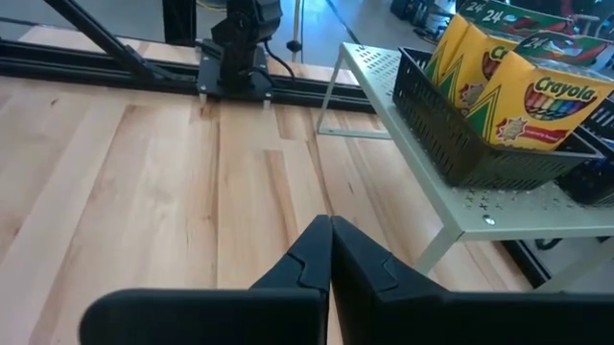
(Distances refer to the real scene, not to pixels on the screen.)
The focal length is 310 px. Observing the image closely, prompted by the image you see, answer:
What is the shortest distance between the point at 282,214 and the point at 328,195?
77 millimetres

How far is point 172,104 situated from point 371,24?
379.4 centimetres

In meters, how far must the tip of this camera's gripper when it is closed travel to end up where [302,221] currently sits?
0.278

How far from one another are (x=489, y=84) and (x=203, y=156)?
341 millimetres

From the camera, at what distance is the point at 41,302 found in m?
0.257

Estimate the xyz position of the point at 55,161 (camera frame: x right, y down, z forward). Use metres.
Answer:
(-0.293, -0.016, 0.362)

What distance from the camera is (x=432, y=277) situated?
36.8 centimetres

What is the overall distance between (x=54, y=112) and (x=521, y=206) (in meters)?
0.555

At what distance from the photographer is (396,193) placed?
0.463 m

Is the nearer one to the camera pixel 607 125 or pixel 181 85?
pixel 607 125

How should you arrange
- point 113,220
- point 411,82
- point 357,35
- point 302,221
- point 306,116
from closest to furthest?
point 411,82 → point 113,220 → point 302,221 → point 306,116 → point 357,35

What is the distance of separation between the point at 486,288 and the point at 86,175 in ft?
1.620

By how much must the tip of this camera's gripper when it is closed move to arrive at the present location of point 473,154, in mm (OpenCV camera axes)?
(109, -33, 109)

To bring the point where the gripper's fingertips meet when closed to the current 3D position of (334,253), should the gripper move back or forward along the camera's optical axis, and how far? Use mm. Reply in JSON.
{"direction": "back", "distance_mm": 23}

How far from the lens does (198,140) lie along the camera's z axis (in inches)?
17.55

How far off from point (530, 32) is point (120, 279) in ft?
1.328

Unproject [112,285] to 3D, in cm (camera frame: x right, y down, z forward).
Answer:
(-17.3, 10.0, 27.9)

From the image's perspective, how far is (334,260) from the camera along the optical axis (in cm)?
8.7

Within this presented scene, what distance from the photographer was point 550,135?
228 mm

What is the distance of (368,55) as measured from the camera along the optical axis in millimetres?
418

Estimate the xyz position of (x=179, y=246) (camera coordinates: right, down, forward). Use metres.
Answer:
(-0.129, 0.074, 0.322)

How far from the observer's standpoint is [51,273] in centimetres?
27.4

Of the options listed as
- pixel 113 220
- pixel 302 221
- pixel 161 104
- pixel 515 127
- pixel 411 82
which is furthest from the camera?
pixel 161 104

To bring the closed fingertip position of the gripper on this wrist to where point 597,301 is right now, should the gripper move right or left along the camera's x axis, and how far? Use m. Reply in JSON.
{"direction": "right", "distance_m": 0.022}

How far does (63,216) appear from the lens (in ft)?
1.035

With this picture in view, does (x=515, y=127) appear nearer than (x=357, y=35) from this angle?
Yes
